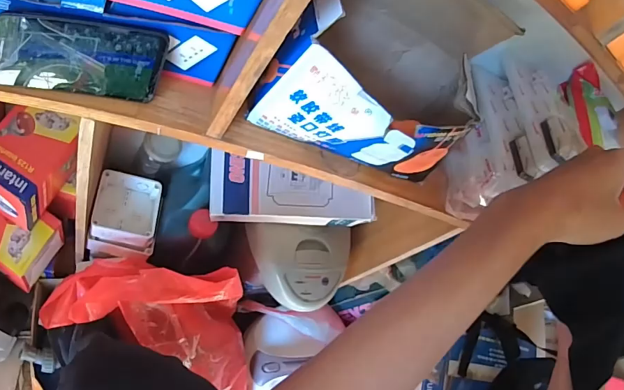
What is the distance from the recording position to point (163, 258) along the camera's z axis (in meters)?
0.709

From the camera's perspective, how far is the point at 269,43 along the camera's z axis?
0.314m

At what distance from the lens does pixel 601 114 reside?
0.535 metres

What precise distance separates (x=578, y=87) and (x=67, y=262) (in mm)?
909

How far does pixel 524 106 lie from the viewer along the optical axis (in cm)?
48.8

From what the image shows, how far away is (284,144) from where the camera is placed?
0.455m

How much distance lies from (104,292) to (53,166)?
0.672 feet

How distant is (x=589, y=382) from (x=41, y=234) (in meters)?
0.735

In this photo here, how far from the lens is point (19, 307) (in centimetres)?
69.0

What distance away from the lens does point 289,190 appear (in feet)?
1.980

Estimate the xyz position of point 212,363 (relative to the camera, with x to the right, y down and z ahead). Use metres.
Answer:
(-0.147, 0.251, 0.596)

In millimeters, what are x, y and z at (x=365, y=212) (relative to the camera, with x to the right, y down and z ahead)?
(77, 25, 623)

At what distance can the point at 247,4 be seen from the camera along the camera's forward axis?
13.52 inches

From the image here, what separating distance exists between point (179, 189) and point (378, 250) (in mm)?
376

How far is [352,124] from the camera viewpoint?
1.292ft

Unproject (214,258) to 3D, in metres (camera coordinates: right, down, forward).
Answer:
(-0.171, 0.111, 0.740)
